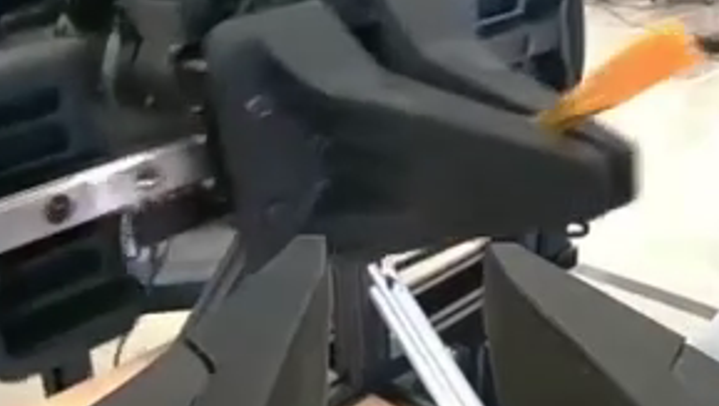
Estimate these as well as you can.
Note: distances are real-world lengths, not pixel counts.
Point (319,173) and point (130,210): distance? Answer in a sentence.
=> The actual distance between point (319,173) and point (130,210) is close to 1.6 in.
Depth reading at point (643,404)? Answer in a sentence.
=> From where the picture was taken, point (643,404) is about 2.6 in away.
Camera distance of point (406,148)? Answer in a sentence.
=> Point (406,148) lies at roughly 6.1 in from the camera.
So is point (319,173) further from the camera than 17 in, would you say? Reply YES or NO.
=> NO
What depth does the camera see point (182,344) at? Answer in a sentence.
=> Measured from the camera, point (182,344) is 2.9 in away.
